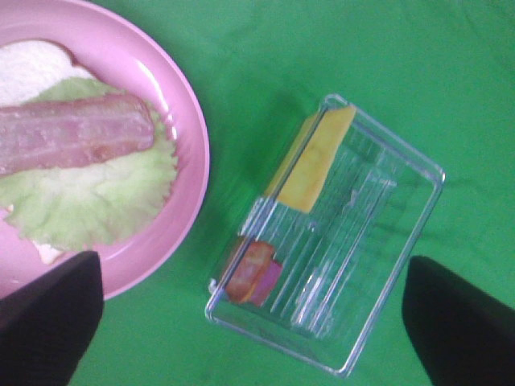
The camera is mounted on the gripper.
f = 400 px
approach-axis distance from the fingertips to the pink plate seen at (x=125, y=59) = 7.7 in.
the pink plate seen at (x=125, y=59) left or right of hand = Left.
